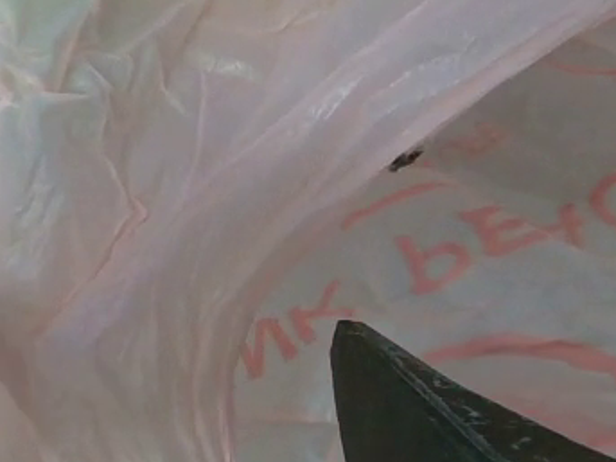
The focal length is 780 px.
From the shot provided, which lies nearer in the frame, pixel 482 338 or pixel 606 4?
pixel 606 4

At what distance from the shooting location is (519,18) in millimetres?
125

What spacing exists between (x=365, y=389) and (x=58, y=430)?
0.187 ft

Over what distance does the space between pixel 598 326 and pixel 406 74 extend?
0.09 m

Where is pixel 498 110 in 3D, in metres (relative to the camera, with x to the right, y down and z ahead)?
(0.044, -0.028, 0.193)

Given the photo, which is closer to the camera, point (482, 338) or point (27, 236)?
point (27, 236)

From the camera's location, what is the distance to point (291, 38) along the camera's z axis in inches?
5.78

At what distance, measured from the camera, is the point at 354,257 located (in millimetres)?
191

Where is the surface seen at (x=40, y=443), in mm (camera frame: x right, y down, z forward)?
(-50, 40, 138)

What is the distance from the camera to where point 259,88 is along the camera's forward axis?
0.471 feet

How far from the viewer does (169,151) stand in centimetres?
14.2

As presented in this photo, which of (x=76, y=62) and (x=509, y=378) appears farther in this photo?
(x=509, y=378)

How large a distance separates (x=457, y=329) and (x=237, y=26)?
87mm

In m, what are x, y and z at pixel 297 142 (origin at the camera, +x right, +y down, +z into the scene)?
(-0.002, -0.015, 0.130)

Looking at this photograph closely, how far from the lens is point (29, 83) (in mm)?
136

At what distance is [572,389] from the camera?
183mm

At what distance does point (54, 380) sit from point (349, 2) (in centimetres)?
8.6

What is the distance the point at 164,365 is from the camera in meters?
0.14

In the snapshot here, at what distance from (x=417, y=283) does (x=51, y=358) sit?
0.09 metres

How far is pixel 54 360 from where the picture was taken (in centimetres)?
13.5

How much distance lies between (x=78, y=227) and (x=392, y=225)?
82 mm
